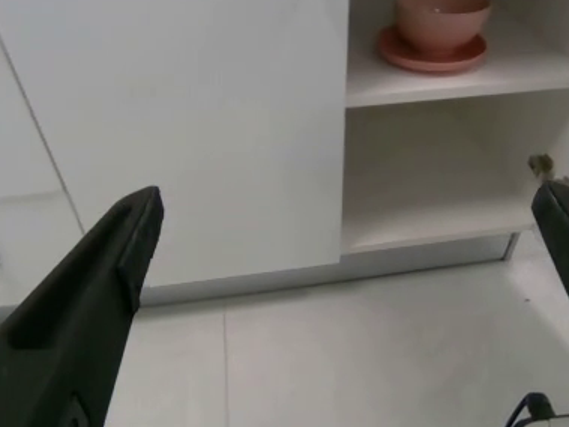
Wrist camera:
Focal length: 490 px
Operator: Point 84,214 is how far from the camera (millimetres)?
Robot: Somewhere near 722 mm.
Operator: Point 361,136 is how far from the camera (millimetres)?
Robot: Somewhere near 1065 mm.
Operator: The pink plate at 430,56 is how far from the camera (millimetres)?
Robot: Somewhere near 733 mm.
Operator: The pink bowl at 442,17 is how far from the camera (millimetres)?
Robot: Somewhere near 696 mm.
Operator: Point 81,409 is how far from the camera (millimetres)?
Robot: Somewhere near 83 mm.
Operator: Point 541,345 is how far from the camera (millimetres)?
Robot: Somewhere near 819 mm.
